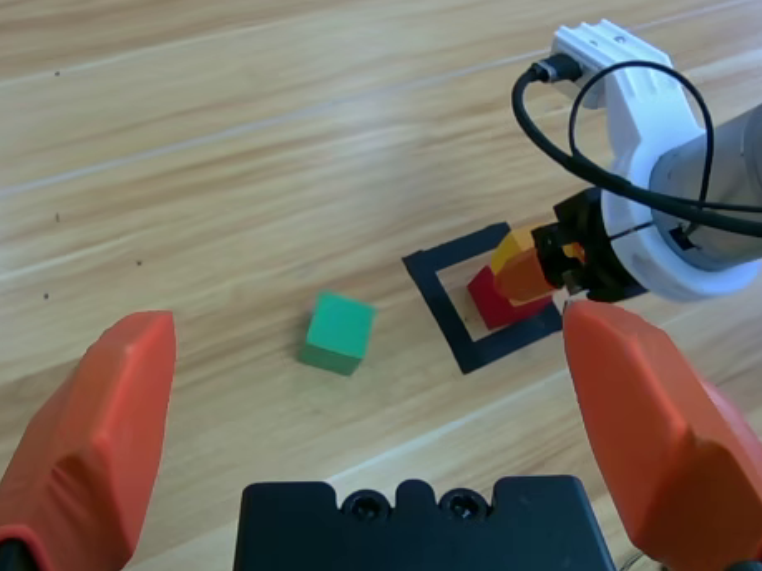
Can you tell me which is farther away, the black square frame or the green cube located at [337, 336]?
The black square frame

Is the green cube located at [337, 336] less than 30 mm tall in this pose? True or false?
False

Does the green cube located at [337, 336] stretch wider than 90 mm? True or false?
False

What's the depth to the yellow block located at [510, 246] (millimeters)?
Approximately 444 mm

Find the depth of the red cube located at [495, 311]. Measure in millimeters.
Approximately 499 mm

